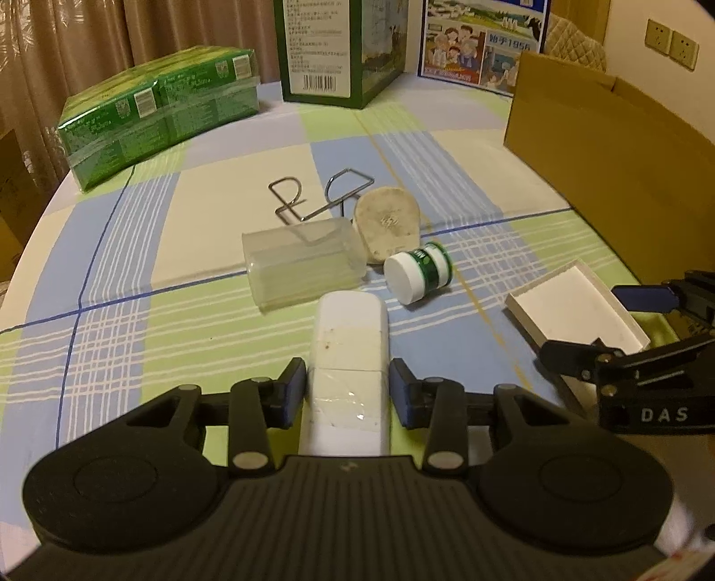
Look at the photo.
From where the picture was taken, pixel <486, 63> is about 47.4 centimetres away.
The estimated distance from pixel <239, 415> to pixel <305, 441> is 6.1 centimetres.
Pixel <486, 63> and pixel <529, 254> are 45.9 centimetres apart.
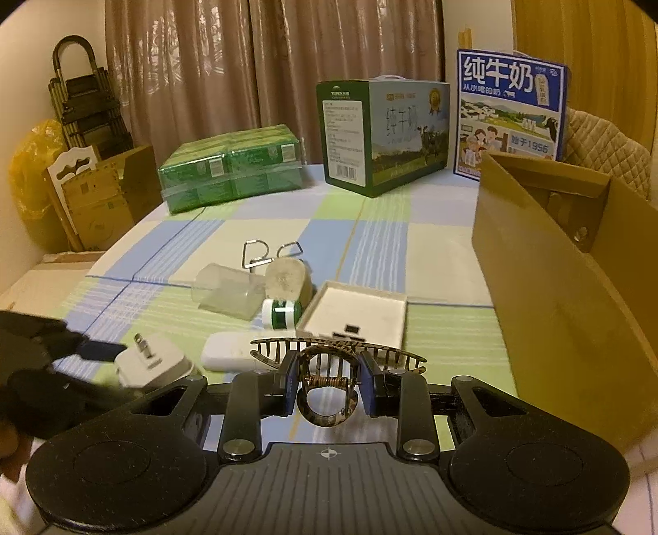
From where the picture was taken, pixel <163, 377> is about 20.5 centimetres away.
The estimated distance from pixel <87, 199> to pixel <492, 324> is 140.5 centimetres.
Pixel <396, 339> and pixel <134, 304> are 31.4 centimetres apart.
